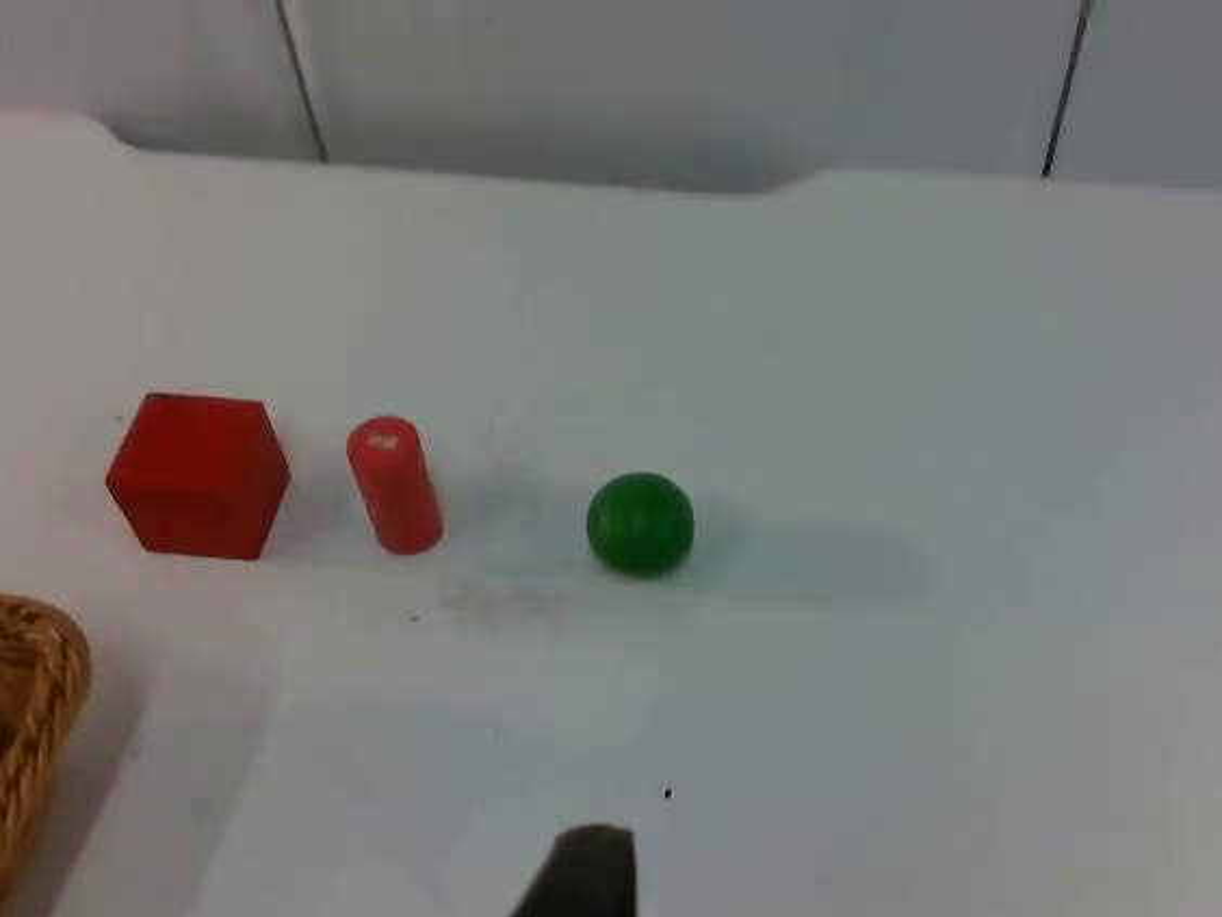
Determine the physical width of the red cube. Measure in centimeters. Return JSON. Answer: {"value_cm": 7.1}
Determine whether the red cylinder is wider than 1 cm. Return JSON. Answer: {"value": true}
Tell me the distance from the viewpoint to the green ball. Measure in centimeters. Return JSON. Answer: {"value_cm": 53.0}
